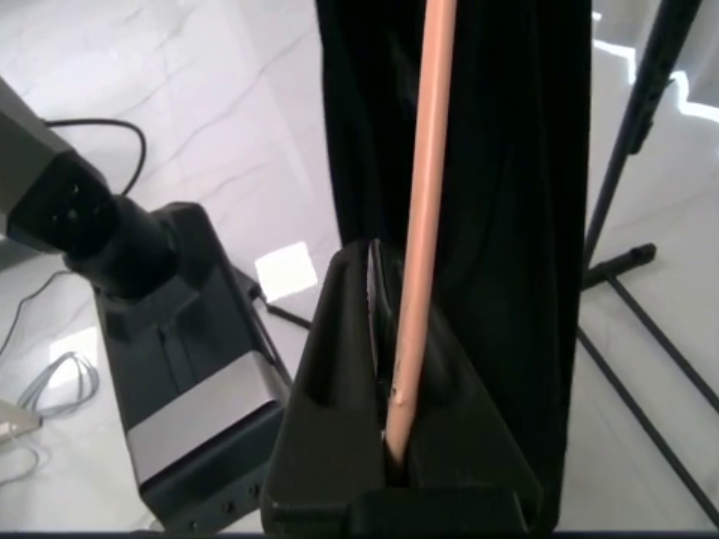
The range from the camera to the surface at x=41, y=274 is 1.56 m.
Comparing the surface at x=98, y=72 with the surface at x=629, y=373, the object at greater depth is the surface at x=98, y=72.
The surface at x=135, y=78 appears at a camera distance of 2.08 m.
